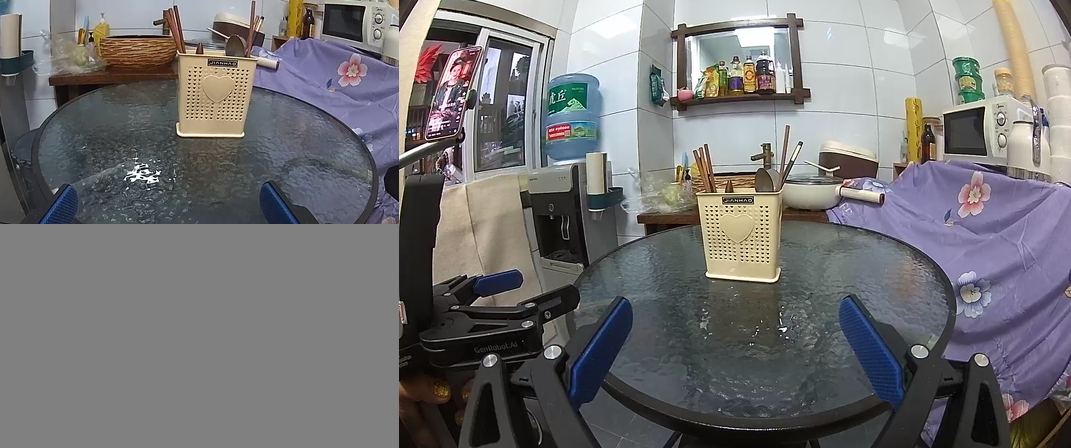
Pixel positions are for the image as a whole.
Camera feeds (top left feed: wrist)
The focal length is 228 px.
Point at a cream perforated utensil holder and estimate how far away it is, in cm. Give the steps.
Position in the image: (216, 93)
Endpoints: (178, 93), (250, 95)
Size in the image = sqrt((250 - 178)^2 + (95 - 93)^2) = 72 px
Actual size: about 13.1 cm
Distance = focal length * actual size / size in the image = 228 * 13.1 / 72 = 41.5 cm
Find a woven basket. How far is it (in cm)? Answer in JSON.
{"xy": [138, 51], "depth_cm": 91.6}
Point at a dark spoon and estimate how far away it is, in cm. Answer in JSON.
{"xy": [234, 46], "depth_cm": 40.8}
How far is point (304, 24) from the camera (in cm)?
107.6
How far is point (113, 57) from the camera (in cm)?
95.6
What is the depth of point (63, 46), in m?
0.899
